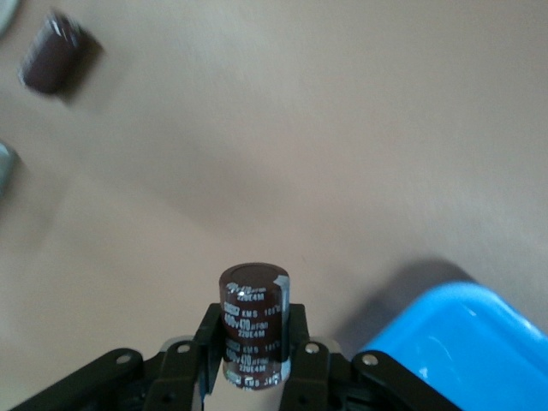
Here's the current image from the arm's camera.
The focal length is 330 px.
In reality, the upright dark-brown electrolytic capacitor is 2.6 centimeters wide.
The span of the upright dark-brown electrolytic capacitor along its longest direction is 5.2 centimeters.
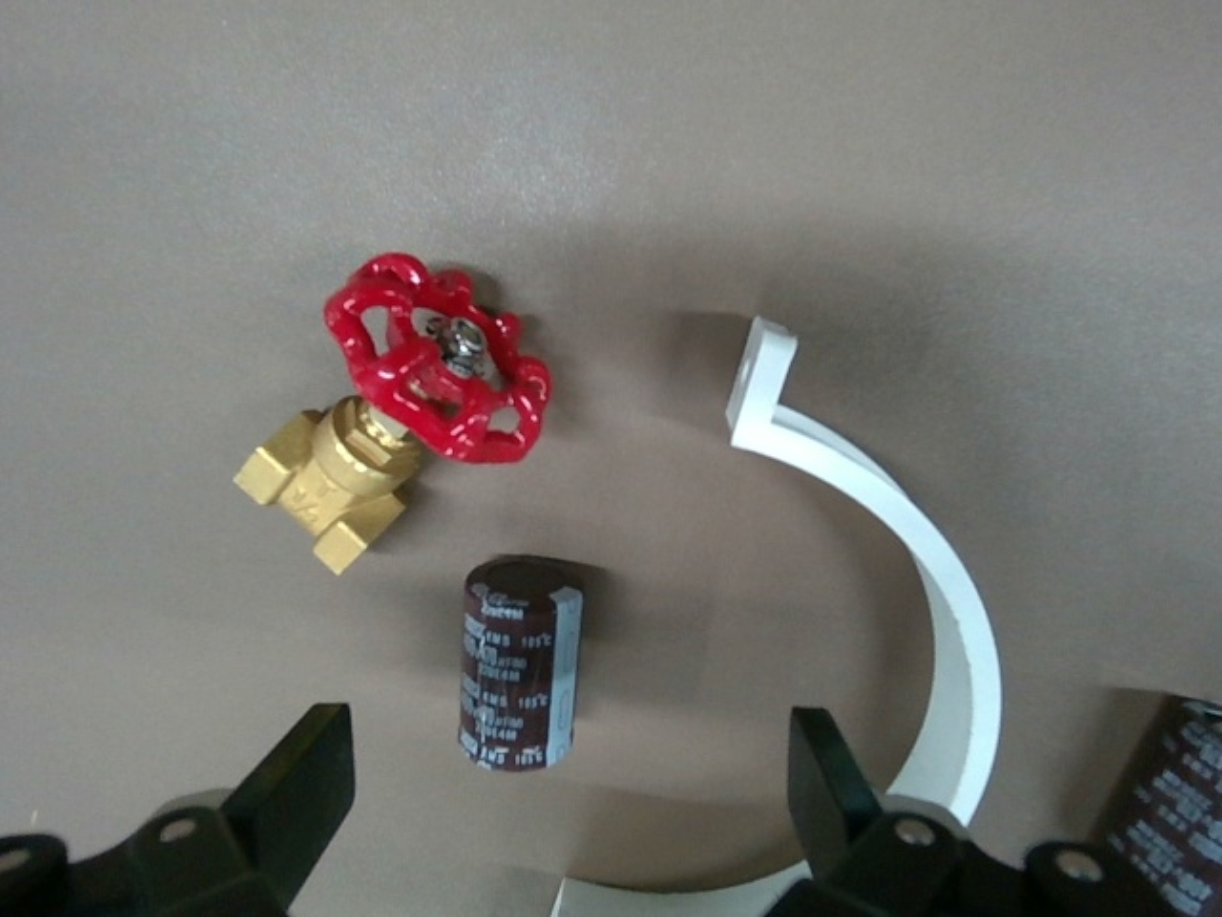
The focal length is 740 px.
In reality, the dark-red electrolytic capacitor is 2.8 centimeters wide.
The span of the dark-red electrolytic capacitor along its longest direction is 5.2 centimeters.
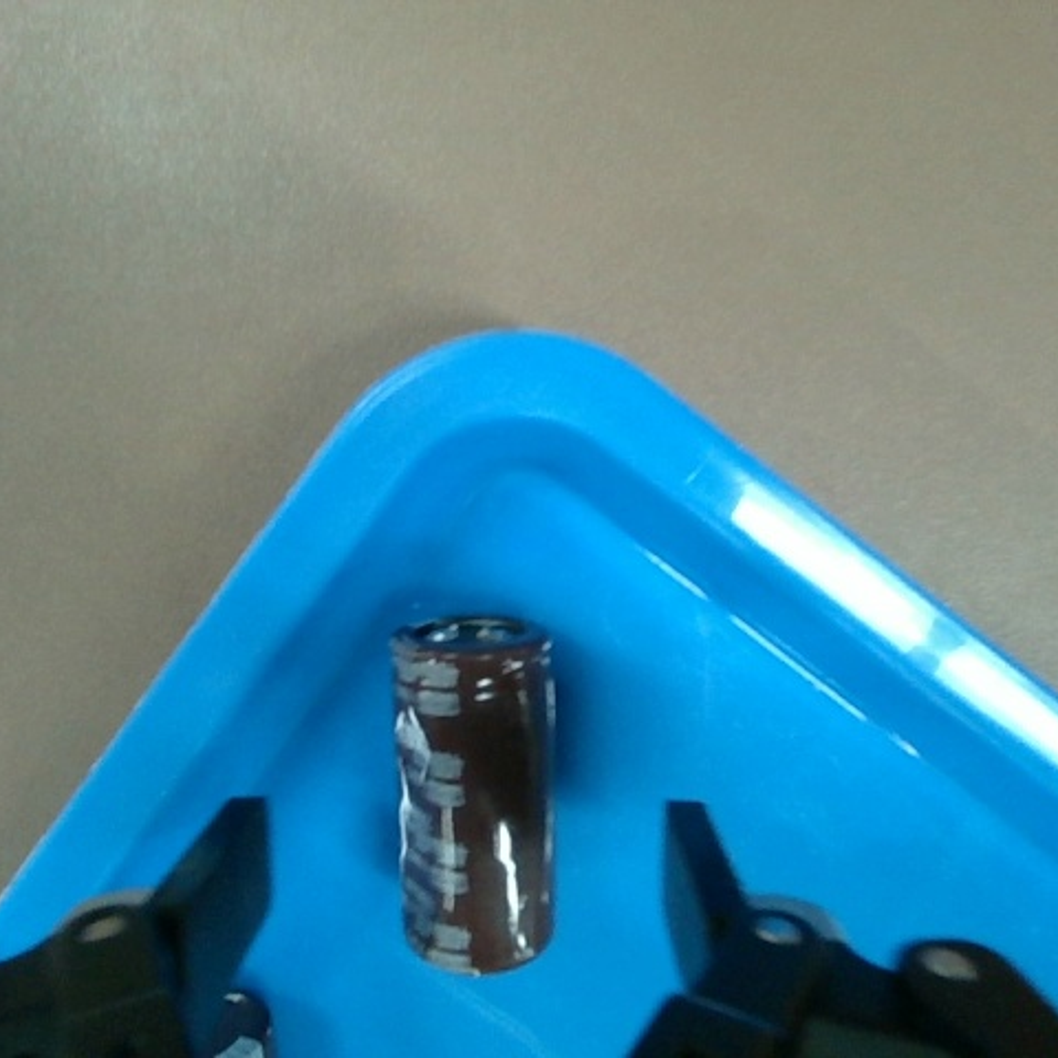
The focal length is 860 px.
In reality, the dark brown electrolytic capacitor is 2.8 centimeters wide.
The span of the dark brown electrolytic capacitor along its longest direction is 6.7 centimeters.
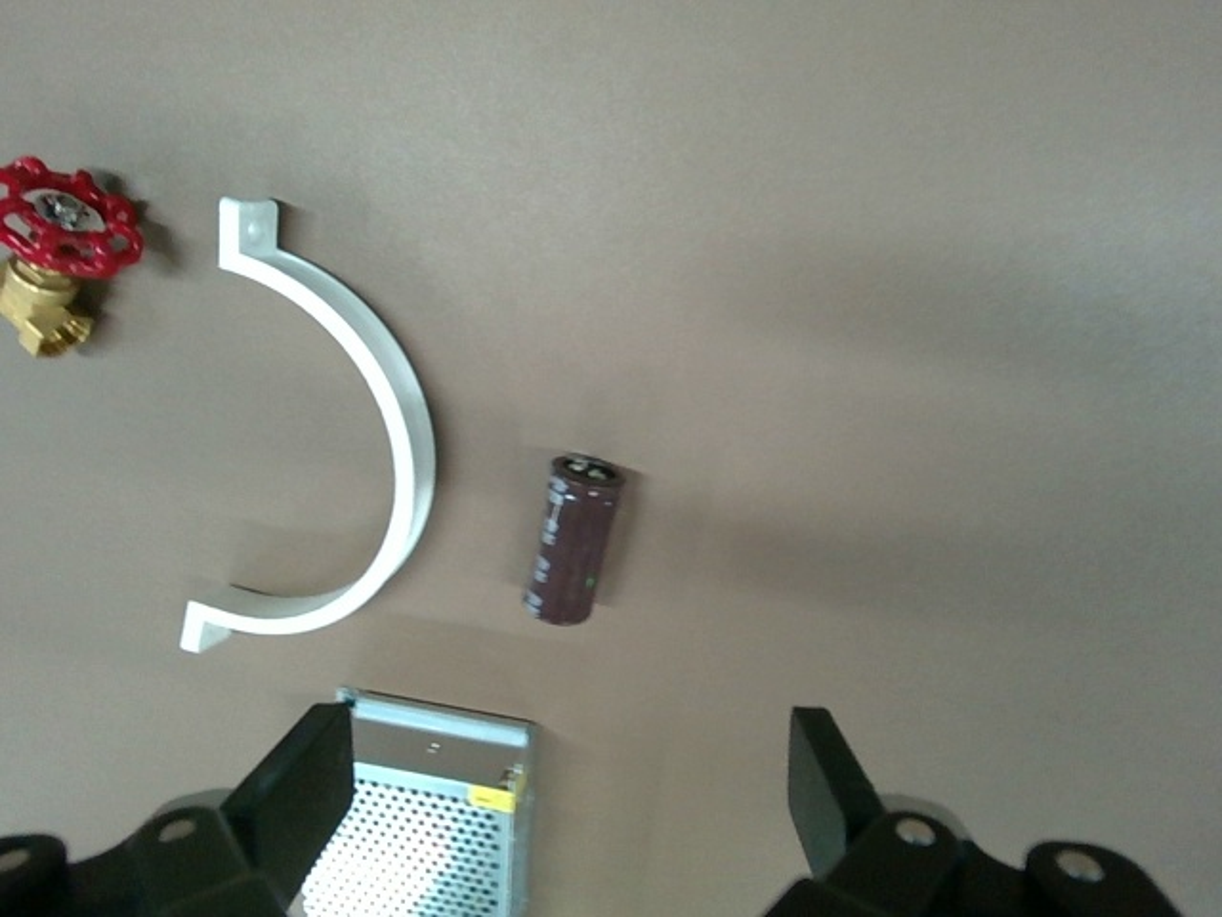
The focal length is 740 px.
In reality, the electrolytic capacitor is 2.5 centimeters wide.
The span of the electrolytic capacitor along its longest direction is 6.6 centimeters.
